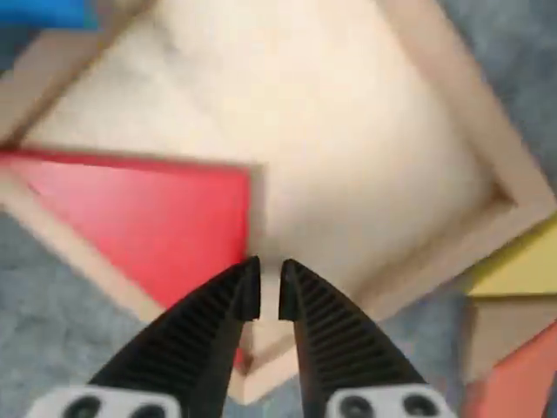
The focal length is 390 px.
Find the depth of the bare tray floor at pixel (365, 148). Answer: Around 4.4 in.
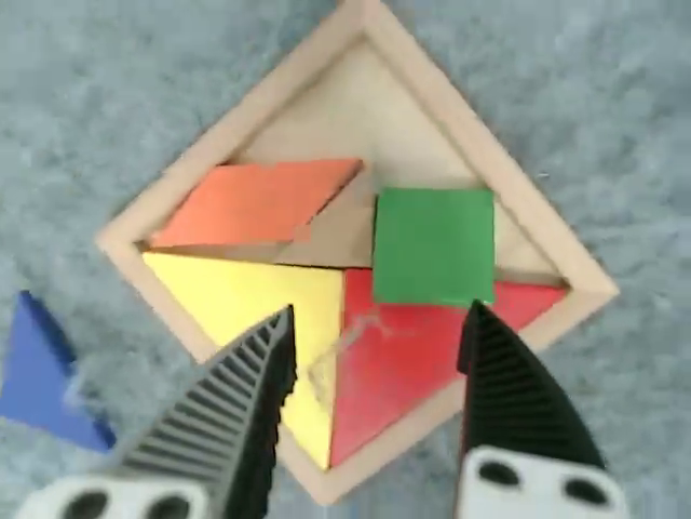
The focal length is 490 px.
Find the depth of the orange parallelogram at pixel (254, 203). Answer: Around 6.3 in.
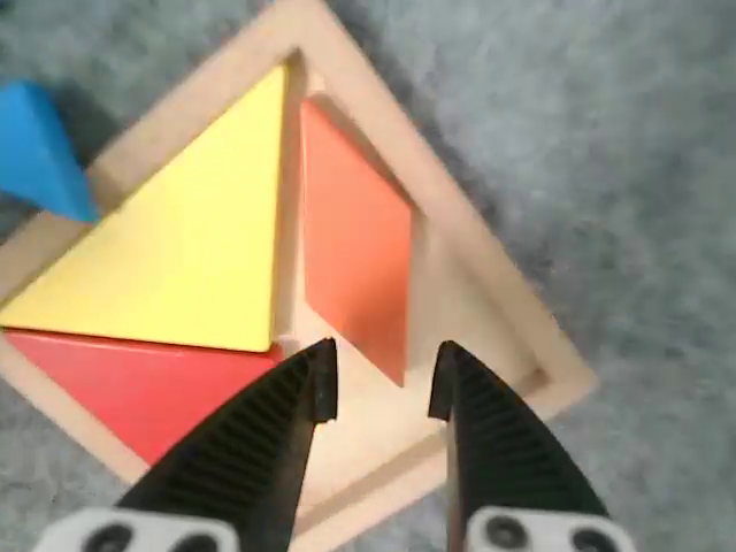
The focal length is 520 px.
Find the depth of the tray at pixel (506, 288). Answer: Around 5.2 in.
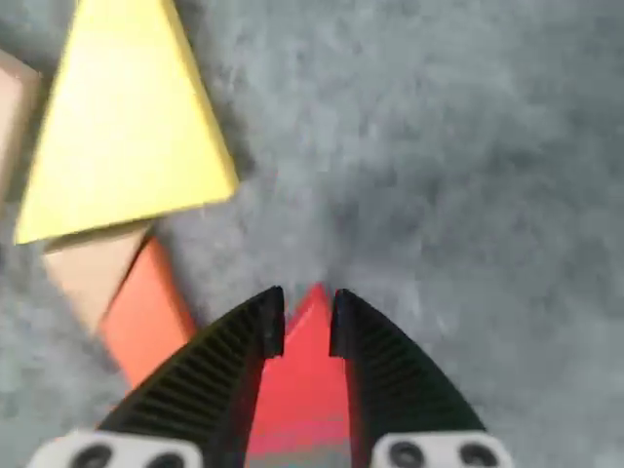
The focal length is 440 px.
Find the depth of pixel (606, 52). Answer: Around 4.2 in.
